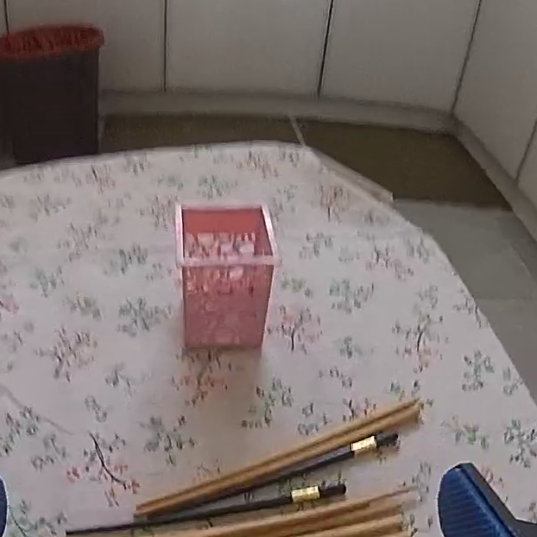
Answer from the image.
Edge to edge, the pink perforated square holder spans 7.0 cm.
At full length, the pink perforated square holder measures close to 12.2 cm.
In this image, the depth of the red liner is roughly 107.5 cm.
In camera coordinates, the pink perforated square holder has a depth of 40.5 cm.
Measured from the camera, the flowered tablecloth is 43.2 cm away.
